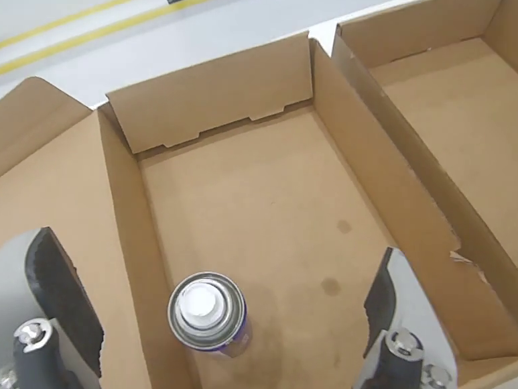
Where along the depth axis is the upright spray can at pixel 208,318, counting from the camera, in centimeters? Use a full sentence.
The upright spray can at pixel 208,318 has a depth from the camera of 16 centimeters.
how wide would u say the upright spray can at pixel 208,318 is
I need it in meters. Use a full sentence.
Side to side, the width of the upright spray can at pixel 208,318 is about 0.04 meters.
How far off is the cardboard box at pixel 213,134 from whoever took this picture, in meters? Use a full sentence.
The cardboard box at pixel 213,134 sits 0.35 meters from the camera.
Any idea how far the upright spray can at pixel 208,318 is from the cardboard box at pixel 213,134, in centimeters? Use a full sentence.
The distance of the upright spray can at pixel 208,318 from the cardboard box at pixel 213,134 is about 24 centimeters.
